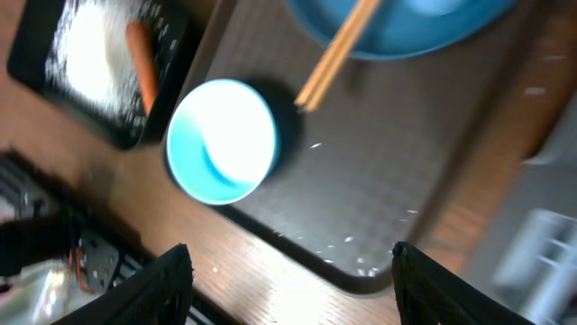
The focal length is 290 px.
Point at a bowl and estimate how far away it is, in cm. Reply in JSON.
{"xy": [221, 138], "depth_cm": 33.8}
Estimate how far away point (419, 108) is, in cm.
27.2
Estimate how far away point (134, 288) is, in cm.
6.5
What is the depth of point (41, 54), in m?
0.432
